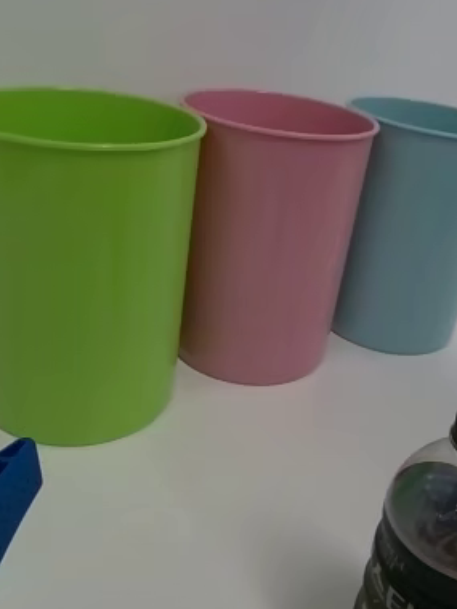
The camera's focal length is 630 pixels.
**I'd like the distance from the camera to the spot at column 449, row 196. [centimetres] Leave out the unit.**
53.5

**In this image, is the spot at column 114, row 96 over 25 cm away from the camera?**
Yes

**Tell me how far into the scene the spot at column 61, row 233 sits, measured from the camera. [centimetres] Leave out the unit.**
38.5

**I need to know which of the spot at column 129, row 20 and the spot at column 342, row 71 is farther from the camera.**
spot at column 342, row 71

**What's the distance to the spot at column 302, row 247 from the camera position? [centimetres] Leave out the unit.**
49.0

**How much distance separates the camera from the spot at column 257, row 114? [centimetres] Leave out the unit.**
57.5

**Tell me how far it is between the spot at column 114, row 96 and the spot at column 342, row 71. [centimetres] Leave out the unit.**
26.6

